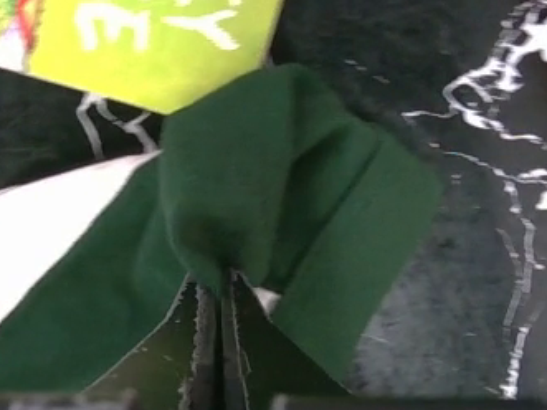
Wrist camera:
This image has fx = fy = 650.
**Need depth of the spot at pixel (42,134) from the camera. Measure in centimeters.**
about 17.9 cm

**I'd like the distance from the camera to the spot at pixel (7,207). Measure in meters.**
about 0.175 m

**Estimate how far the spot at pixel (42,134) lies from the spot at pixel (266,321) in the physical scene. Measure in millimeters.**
about 101 mm

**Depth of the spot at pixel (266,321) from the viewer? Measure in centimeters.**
about 11.1 cm

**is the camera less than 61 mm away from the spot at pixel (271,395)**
no

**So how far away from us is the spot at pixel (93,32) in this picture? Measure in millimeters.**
about 147 mm

